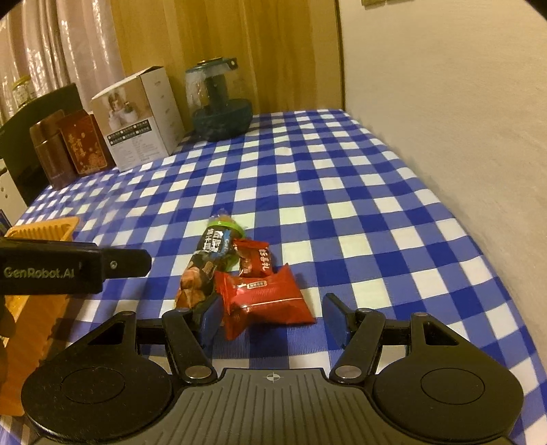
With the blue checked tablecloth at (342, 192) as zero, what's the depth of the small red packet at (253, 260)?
-3.0 inches
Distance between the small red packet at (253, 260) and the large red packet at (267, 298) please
2.0 inches
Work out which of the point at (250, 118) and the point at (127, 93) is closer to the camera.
the point at (127, 93)
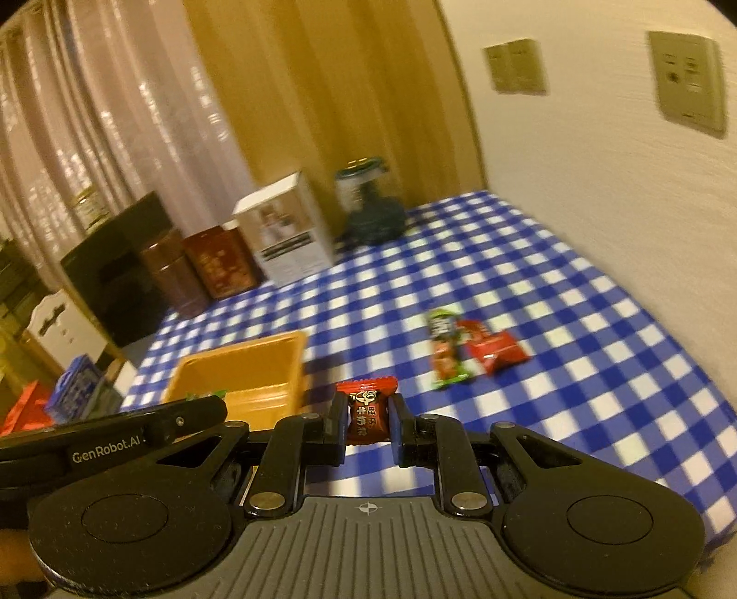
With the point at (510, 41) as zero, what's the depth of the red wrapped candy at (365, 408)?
-9.2 inches
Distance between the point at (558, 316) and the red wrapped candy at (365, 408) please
13.8 inches
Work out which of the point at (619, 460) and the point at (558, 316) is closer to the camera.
the point at (619, 460)
